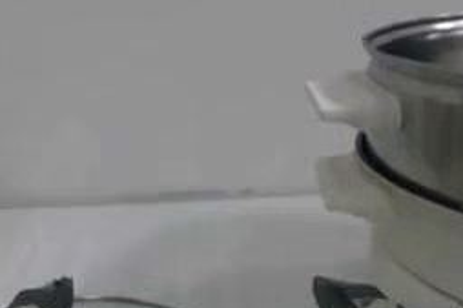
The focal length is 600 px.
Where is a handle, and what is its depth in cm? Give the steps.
Position in the image: (350, 101)
Opposite edges: (312, 102), (398, 102)
Apparent size = 398 - 312 = 86 px
Actual size ~ 4.8 cm
Depth = focal length * actual size / apparent size = 600 * 4.8 / 86 = 33.5 cm
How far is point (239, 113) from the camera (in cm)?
68.8
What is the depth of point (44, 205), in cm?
73.7
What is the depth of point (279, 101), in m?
0.68
